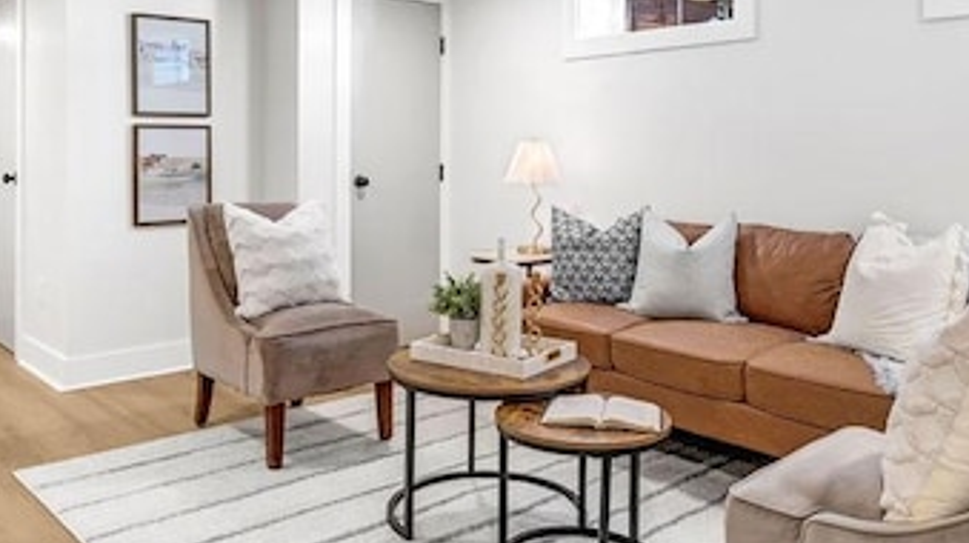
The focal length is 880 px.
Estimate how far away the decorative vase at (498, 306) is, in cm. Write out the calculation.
Endpoints: (499, 240), (499, 357)
Real span ≈ 36.3 cm
Apparent span = 357 - 240 = 117 px
Depth = focal length · real span / apparent span = 880 · 36.3 / 117 = 273.0 cm
